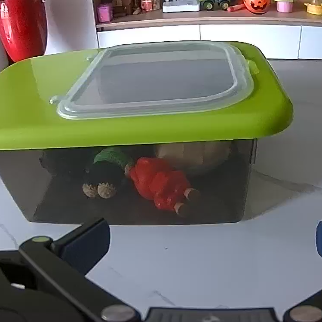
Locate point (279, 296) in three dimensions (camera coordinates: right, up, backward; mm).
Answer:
(118, -143, -296)

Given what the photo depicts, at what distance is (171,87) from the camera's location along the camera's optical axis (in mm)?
316

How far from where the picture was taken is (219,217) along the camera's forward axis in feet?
1.214

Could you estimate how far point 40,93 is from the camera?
1.137ft

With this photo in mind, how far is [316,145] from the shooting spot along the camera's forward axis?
1.561 feet

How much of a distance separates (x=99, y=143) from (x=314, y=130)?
39.5 cm

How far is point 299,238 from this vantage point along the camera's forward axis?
1.147ft

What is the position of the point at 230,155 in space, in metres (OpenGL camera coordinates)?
(0.065, 0.006, -0.298)

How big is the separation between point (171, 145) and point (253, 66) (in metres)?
0.140

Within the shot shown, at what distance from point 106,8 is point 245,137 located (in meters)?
1.639

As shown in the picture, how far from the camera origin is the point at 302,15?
1.579m

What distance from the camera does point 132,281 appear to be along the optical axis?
1.102ft

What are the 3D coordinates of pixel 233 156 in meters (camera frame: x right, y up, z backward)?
(0.068, 0.004, -0.299)

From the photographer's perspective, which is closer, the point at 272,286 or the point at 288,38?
the point at 272,286

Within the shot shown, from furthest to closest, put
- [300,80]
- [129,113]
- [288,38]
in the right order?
[288,38], [300,80], [129,113]

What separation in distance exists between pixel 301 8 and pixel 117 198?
6.071 feet

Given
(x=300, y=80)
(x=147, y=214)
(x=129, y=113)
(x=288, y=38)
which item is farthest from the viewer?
(x=288, y=38)

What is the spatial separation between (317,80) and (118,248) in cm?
57.1

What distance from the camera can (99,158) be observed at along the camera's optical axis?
1.003ft

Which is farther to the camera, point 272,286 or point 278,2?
point 278,2

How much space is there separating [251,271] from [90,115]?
23.1 centimetres

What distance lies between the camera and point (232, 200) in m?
0.347

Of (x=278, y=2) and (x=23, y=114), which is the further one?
(x=278, y=2)
